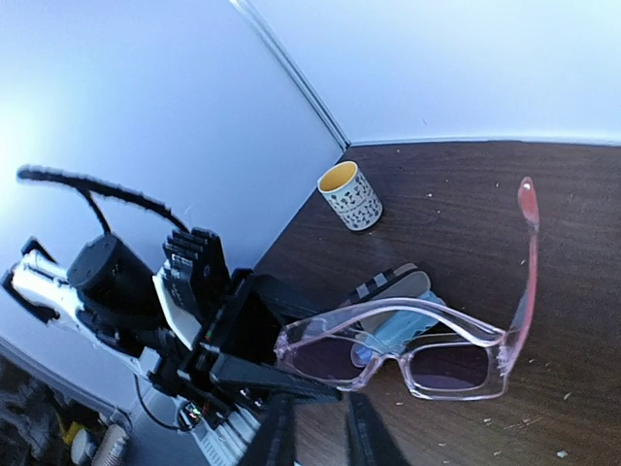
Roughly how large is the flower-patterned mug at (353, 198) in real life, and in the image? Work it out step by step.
Actual size ≈ 14.2 cm
Endpoints: (330, 168), (373, 224)
Size in the image = √((373 - 330)² + (224 - 168)²) = 71 px
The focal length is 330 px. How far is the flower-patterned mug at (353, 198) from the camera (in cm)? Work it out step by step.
Distance from the camera = focal length · actual size / size in the image = 330 · 14.2 / 71 = 66.0 cm
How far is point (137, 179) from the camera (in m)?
0.67
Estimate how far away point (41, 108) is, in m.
0.50
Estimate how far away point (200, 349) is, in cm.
20.7
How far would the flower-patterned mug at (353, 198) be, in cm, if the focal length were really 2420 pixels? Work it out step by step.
Distance from the camera = focal length · actual size / size in the image = 2420 · 14.2 / 71 = 484.0 cm
